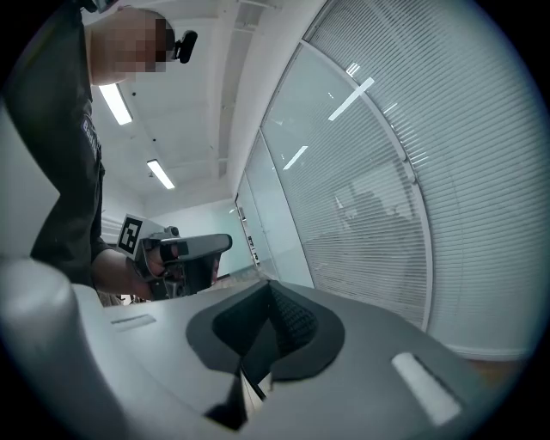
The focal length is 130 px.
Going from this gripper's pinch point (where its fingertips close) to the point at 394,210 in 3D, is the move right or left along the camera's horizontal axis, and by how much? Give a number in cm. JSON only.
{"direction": "right", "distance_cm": 66.0}

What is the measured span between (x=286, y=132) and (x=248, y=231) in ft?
11.896

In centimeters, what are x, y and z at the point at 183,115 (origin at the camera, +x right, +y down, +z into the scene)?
(-170.5, -193.3, 176.9)

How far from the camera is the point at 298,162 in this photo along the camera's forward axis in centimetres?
114.2

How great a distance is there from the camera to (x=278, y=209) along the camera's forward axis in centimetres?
176.7

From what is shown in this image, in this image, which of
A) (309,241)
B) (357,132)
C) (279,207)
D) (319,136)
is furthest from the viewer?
(279,207)

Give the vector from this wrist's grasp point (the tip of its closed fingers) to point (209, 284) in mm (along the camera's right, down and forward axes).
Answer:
(-110, 67, 101)

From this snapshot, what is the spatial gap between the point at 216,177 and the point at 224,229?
1887 mm

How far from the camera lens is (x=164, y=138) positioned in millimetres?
1992

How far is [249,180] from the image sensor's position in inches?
100.94

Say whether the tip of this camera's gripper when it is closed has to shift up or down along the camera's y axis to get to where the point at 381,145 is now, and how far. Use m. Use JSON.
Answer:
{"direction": "up", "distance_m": 0.433}

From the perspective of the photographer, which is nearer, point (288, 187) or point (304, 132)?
point (304, 132)

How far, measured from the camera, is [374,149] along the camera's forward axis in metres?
0.556

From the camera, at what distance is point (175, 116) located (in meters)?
1.693

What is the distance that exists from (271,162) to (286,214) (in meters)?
0.697

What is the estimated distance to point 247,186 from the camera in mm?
2792

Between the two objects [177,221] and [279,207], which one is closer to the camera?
[279,207]

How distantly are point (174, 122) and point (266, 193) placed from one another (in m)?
2.339

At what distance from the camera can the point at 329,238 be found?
1052 millimetres

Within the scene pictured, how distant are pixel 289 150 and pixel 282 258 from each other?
1.578 metres

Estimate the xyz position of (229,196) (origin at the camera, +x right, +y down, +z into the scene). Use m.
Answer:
(-1.564, -0.751, 4.359)

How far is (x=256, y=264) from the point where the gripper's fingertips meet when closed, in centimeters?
449.7

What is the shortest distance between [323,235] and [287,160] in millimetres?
836

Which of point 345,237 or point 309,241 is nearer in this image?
point 345,237

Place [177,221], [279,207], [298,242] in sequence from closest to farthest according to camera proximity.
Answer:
[298,242]
[279,207]
[177,221]

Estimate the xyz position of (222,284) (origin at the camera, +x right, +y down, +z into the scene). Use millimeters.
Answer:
(-1514, 1966, 3413)

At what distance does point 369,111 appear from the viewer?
485 mm
